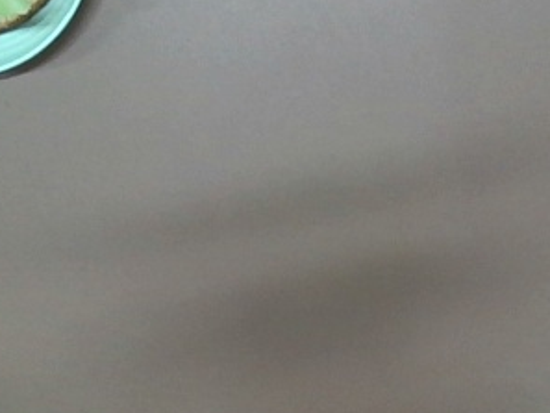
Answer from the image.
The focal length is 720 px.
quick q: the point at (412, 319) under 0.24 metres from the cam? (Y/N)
N
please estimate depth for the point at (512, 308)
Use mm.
558
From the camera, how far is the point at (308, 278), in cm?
56.1
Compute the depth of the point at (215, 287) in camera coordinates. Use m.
0.568
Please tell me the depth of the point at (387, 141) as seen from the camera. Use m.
0.534
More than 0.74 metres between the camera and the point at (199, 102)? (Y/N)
N
